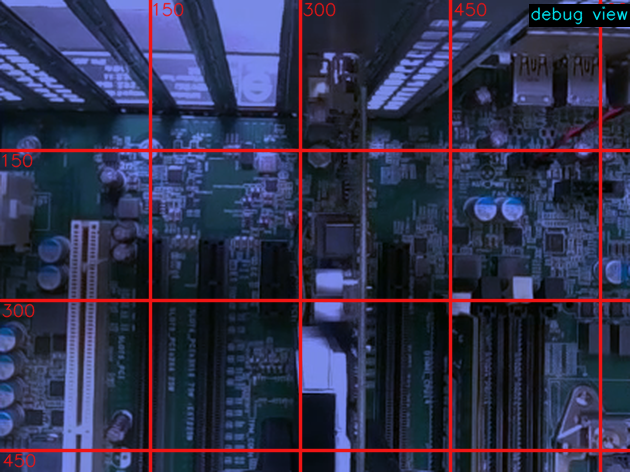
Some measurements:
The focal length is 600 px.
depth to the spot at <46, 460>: 0.194 meters.
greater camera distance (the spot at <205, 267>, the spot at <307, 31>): The spot at <205, 267>.
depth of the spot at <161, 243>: 0.198 meters.
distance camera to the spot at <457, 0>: 0.104 meters.
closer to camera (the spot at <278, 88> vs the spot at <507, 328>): The spot at <278, 88>.
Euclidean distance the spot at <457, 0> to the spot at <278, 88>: 0.078 meters.
